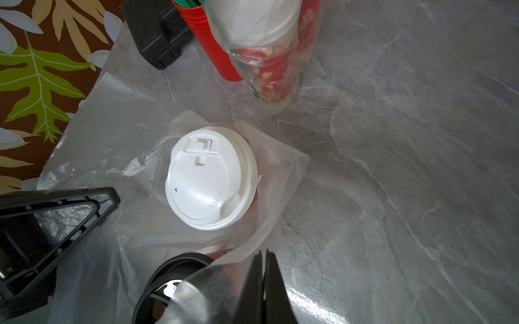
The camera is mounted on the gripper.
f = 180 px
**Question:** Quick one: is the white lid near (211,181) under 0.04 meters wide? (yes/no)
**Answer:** no

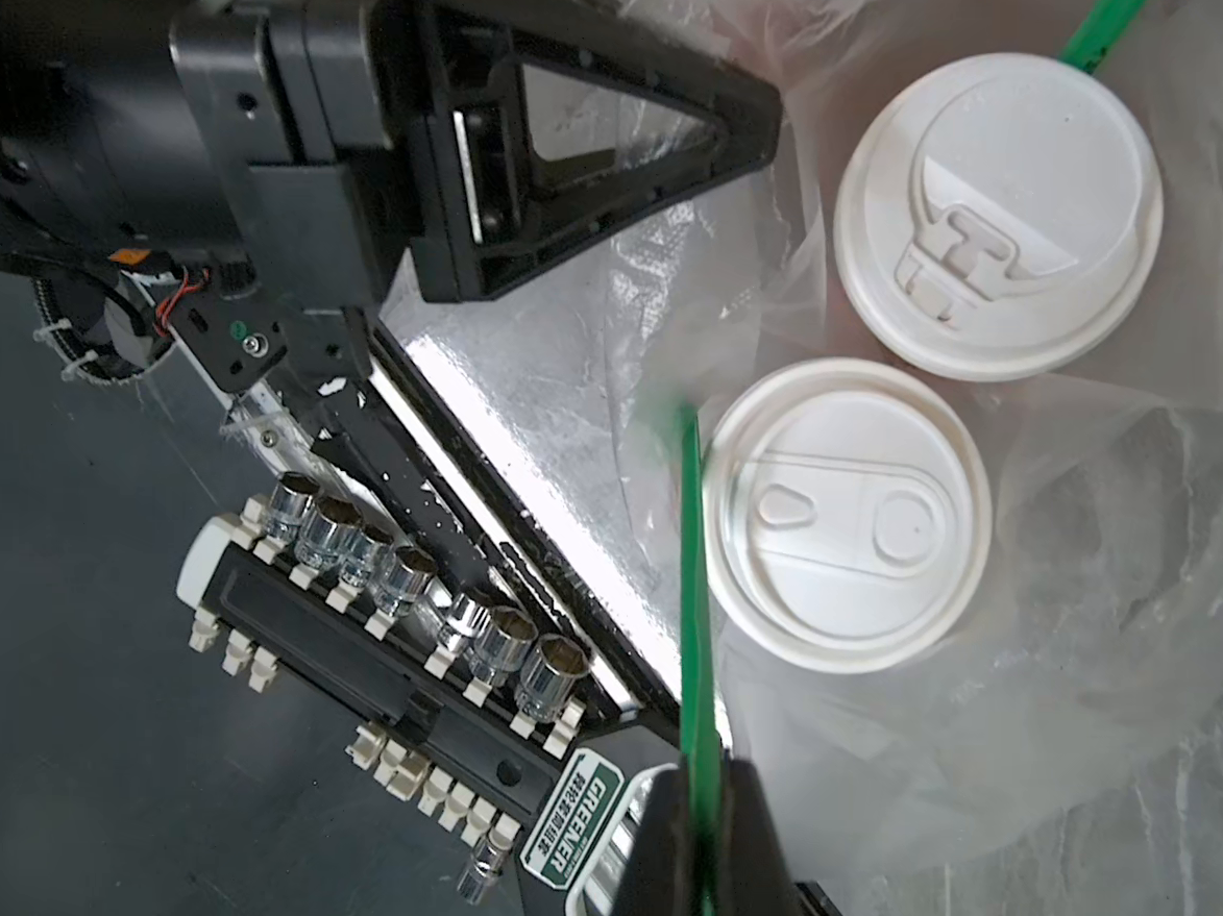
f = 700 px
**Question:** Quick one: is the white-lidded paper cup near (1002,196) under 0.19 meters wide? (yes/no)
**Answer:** yes

